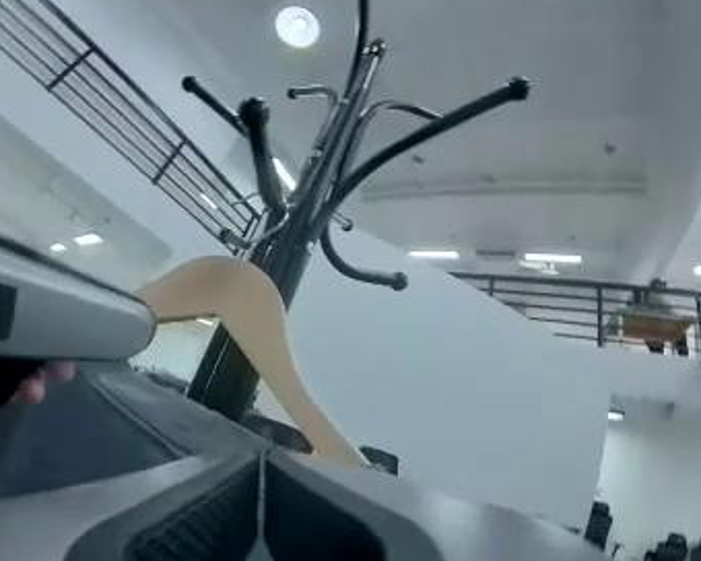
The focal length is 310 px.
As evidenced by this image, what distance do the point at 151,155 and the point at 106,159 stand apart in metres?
0.55

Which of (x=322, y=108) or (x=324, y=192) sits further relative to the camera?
(x=322, y=108)

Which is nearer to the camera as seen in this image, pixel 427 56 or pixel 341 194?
pixel 341 194

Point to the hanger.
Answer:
(240, 306)

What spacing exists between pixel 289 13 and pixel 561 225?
17.070ft

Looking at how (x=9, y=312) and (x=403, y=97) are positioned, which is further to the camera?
(x=403, y=97)

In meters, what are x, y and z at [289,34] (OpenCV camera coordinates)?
(-0.569, -2.917, 3.126)

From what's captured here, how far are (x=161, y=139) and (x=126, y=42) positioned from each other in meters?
1.30

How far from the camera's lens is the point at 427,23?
324.2 centimetres

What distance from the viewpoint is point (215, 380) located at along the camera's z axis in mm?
223

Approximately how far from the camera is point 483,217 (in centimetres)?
551.2

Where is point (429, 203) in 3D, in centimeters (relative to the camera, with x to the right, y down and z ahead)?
(141.8, -135.4, 554.6)

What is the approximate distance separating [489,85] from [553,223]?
8.650 ft

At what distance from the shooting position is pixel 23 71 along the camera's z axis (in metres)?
1.67

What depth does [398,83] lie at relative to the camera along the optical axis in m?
4.00

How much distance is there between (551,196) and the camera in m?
4.79

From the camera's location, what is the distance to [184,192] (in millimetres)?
3380

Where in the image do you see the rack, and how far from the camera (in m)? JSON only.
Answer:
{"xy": [308, 190], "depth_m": 0.301}

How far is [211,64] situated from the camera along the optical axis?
11.544 feet
